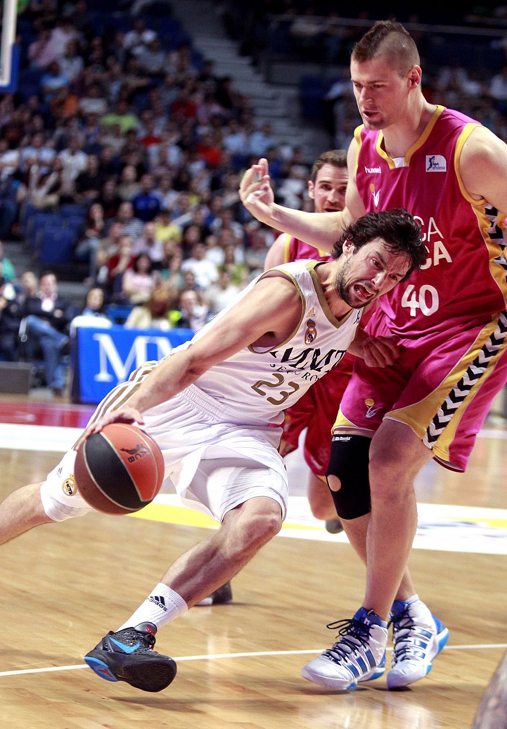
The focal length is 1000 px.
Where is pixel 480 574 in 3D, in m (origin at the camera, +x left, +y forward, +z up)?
(-1.18, 5.24, -1.09)

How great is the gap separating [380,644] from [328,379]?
5.20 feet

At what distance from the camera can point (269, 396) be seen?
3.55 m

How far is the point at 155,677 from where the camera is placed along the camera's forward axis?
2947mm

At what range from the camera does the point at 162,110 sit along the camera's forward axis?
693 inches

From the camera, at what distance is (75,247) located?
1495 centimetres

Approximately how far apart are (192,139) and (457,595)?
13.9 metres

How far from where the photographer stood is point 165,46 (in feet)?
64.5

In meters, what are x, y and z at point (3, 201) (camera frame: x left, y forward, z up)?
(3.72, 14.95, 2.42)

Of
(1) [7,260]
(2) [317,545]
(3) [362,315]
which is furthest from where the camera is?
(1) [7,260]

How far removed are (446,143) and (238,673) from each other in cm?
196

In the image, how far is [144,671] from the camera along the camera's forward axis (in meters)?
2.93

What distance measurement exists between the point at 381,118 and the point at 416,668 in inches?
74.9

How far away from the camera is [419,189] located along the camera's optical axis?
3.59 metres

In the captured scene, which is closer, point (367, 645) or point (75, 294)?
point (367, 645)

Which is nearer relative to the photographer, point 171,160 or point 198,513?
point 198,513

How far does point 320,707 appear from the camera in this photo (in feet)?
10.3

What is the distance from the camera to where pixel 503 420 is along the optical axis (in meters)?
14.0

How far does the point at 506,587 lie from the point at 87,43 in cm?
1547

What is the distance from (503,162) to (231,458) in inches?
52.8

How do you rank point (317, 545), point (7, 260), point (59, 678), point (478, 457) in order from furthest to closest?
point (7, 260) > point (478, 457) > point (317, 545) > point (59, 678)

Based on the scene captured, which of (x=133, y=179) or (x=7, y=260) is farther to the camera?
(x=133, y=179)

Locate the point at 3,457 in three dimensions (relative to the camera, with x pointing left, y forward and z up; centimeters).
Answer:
(195, 782, -72)
